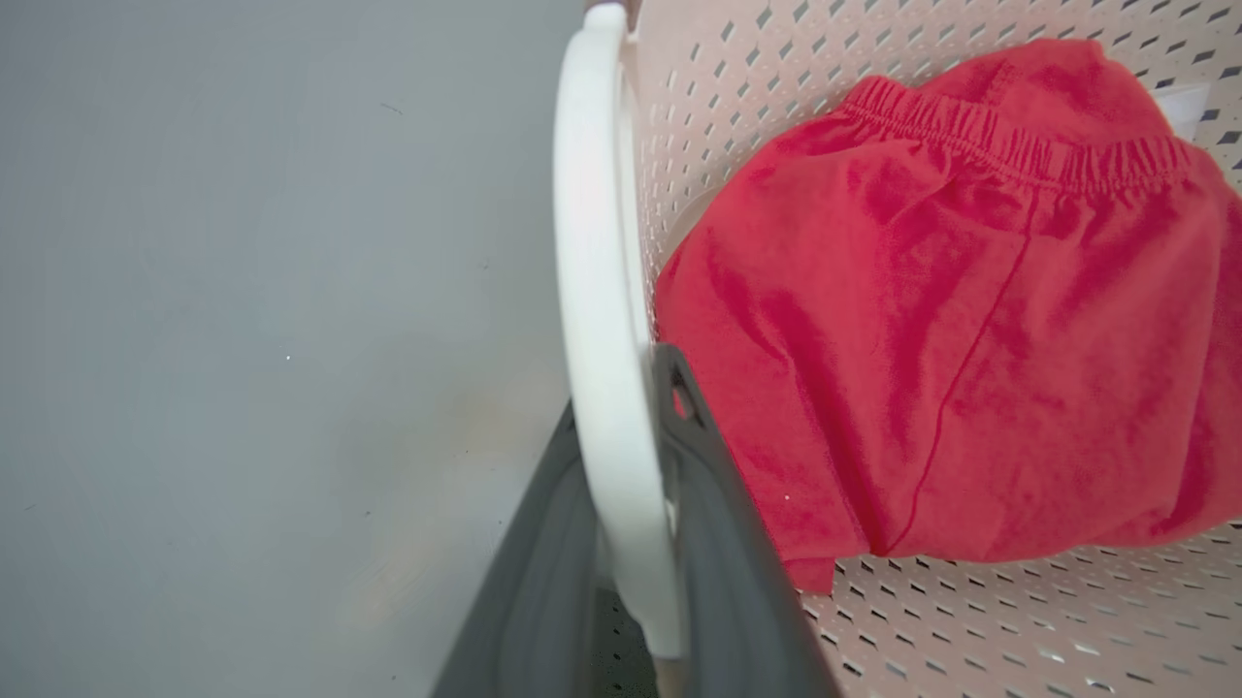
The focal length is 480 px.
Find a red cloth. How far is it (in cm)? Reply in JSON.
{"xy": [951, 284], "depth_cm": 16.9}
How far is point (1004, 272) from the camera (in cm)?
16.6
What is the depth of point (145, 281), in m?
0.354
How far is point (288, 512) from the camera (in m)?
0.305
